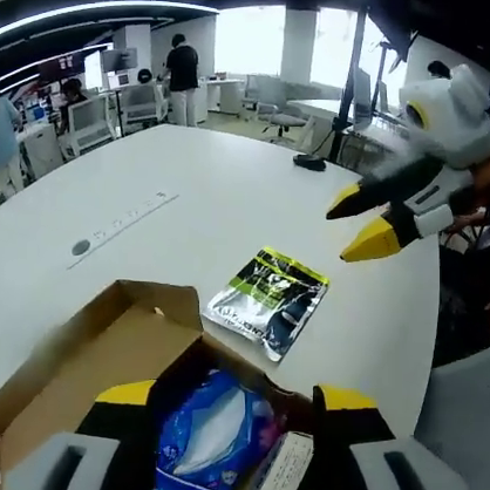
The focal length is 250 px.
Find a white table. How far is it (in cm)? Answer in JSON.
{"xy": [191, 218], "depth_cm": 45.4}
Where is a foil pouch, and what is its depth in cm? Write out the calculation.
Position in the image: (267, 300)
Endpoints: (234, 276), (305, 324)
Size in pixels = sqrt((305 - 234)^2 + (324 - 276)^2) = 86 px
Real size ≈ 12.0 cm
Depth = focal length * real size / size in pixels = 250 * 12.0 / 86 = 34.9 cm
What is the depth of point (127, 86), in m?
2.132
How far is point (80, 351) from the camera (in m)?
0.249
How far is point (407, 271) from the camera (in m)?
0.383
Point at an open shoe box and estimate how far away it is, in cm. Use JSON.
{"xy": [97, 371], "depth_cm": 21.1}
